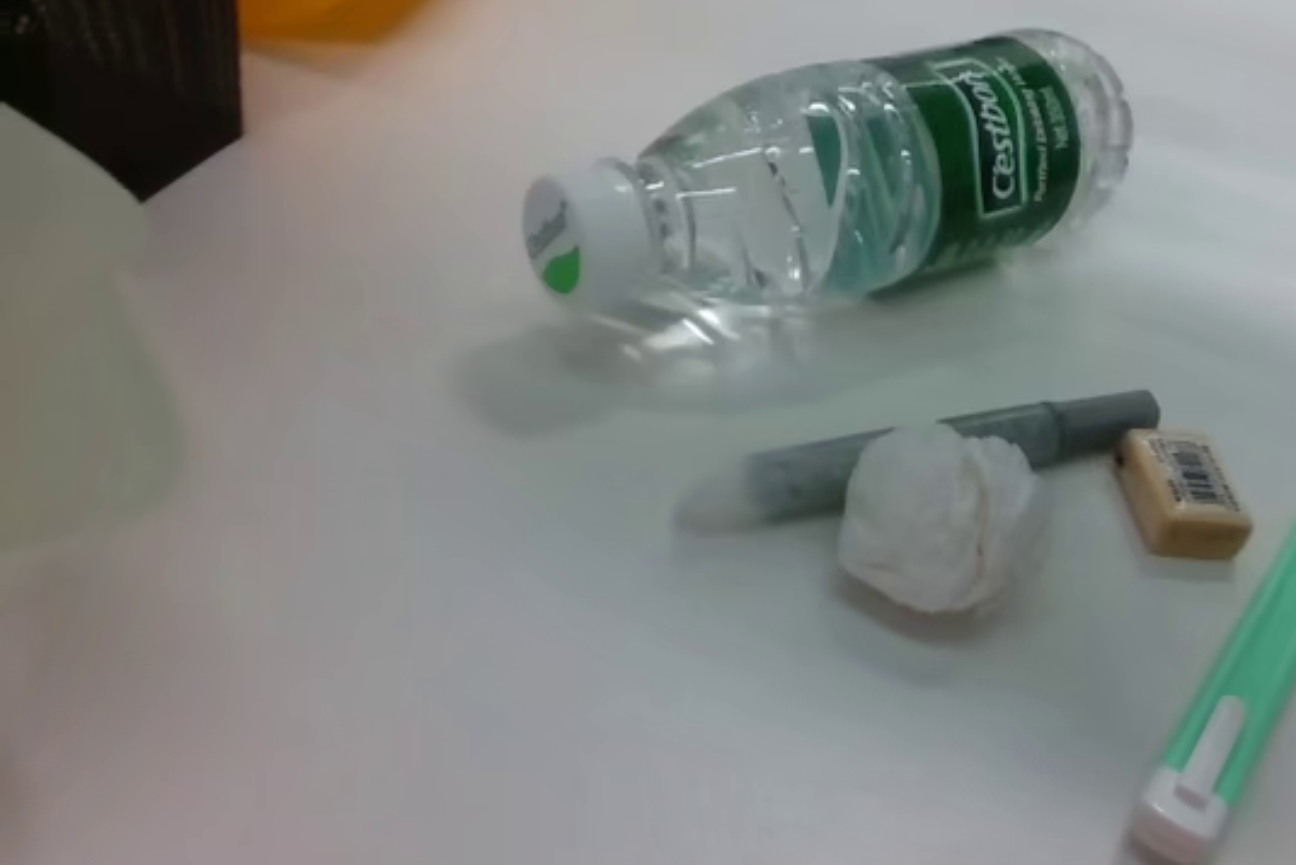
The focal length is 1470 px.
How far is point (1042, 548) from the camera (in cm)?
33.8
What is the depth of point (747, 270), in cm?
35.6
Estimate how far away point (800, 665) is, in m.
0.298
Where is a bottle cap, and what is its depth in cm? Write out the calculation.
Location: (585, 216)
Opposite edges: (571, 173), (607, 307)
Span in the image = √((607 − 571)² + (307 − 173)²) = 139 px
True span ≈ 3.1 cm
Distance from the camera = focal length × true span ÷ span in the image = 1470 × 3.1 ÷ 139 = 32.8 cm
